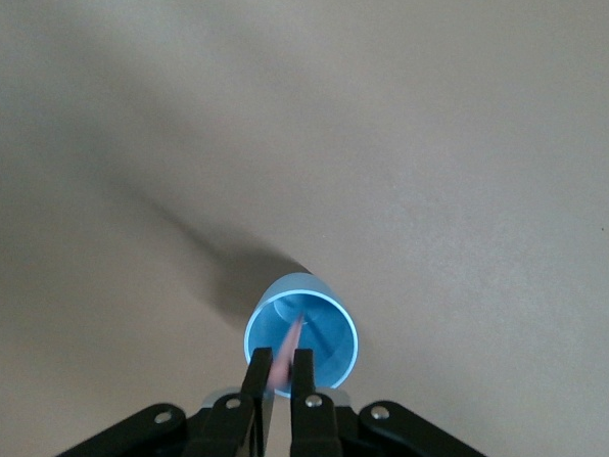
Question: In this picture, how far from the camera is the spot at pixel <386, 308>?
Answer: I'd say 37.1 centimeters.

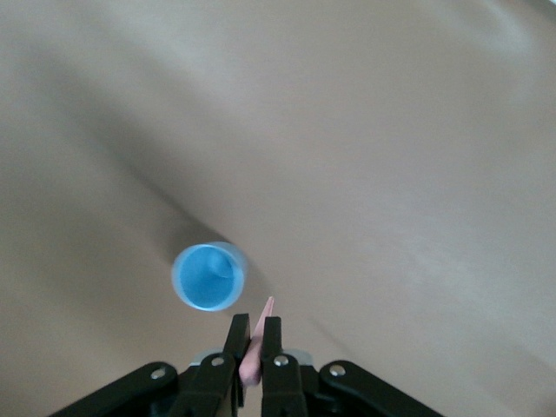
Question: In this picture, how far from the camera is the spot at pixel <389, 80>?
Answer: I'd say 46.6 centimeters.

